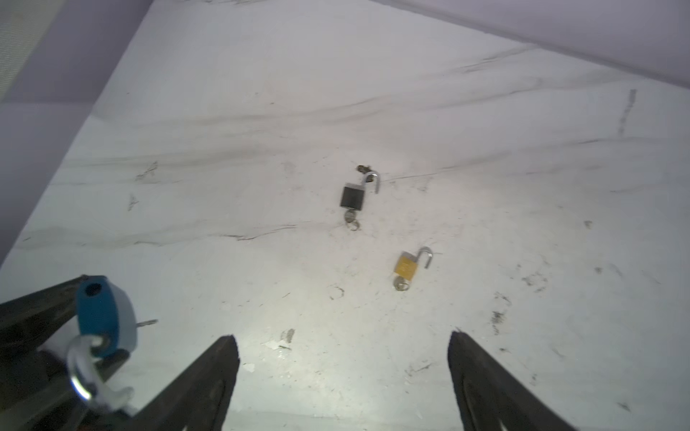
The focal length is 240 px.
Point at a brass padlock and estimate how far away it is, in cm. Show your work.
Position in the image: (406, 267)
Endpoints: (393, 283), (427, 247)
Apparent size = √((427 − 393)² + (283 − 247)²) = 50 px
Actual size ≈ 6.7 cm
Depth = focal length × actual size ÷ apparent size = 240 × 6.7 ÷ 50 = 32.2 cm
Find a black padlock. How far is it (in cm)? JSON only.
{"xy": [353, 192], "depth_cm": 35.5}
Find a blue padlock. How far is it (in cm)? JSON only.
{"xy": [106, 318], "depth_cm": 12.2}
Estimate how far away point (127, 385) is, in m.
0.354
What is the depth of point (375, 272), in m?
0.342
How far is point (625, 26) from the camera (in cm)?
32.4
